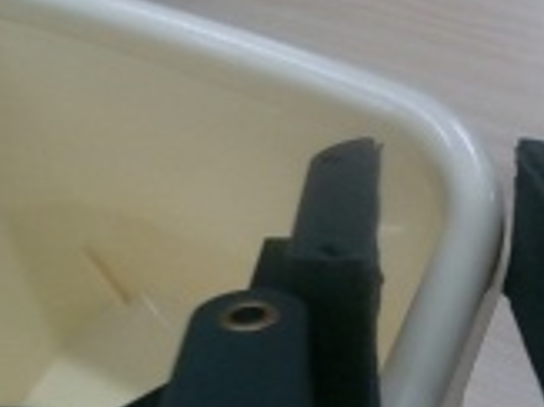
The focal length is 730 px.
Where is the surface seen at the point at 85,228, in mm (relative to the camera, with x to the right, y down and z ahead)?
(-56, 7, 235)

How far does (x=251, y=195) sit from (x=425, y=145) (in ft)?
0.249

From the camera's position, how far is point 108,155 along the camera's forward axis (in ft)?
0.633

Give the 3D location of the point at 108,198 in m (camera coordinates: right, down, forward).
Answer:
(-0.045, -0.002, 0.212)

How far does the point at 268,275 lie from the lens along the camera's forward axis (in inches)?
3.03

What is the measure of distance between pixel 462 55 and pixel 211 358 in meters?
0.283

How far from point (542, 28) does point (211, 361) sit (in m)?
0.301

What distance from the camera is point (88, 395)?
0.261 meters

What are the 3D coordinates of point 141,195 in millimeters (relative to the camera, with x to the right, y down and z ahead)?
(-34, -3, 200)

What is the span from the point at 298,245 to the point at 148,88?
96mm

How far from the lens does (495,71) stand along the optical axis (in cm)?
30.9

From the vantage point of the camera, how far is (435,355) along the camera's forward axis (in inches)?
3.17

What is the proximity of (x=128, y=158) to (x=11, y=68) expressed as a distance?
3.4 cm

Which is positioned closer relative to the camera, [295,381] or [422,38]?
[295,381]

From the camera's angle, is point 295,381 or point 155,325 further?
point 155,325

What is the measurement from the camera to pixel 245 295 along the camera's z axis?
7.2 cm

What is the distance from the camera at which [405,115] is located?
0.107 meters

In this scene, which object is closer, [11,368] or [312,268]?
[312,268]

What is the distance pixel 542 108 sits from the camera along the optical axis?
0.962 feet

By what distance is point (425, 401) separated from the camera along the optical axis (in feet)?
0.255

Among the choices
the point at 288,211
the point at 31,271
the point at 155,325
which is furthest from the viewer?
the point at 155,325

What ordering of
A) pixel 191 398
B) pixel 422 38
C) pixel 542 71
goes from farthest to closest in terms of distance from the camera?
pixel 422 38 > pixel 542 71 > pixel 191 398

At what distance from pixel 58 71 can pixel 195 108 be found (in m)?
0.038
